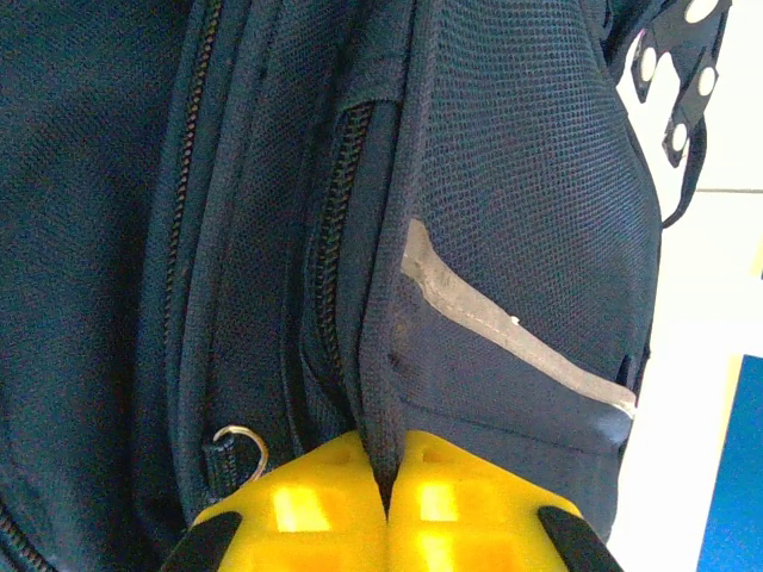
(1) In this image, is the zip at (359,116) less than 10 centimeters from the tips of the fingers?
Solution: yep
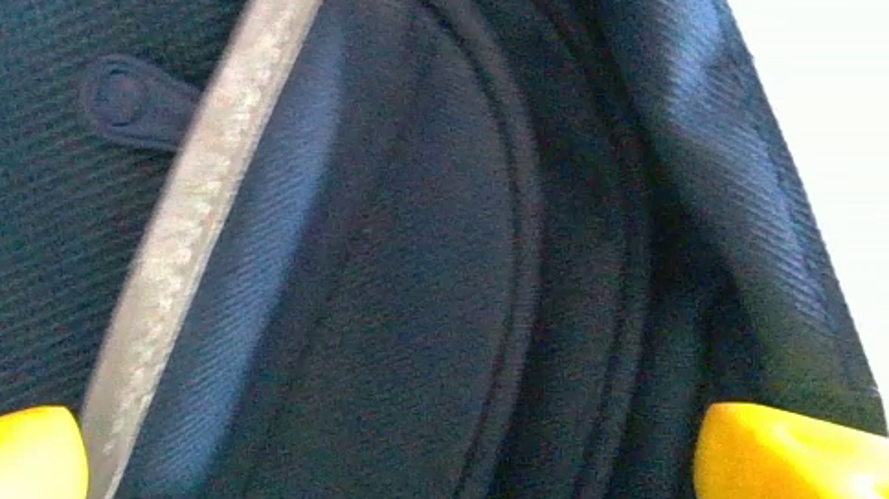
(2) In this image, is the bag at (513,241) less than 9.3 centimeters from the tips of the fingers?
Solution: yep
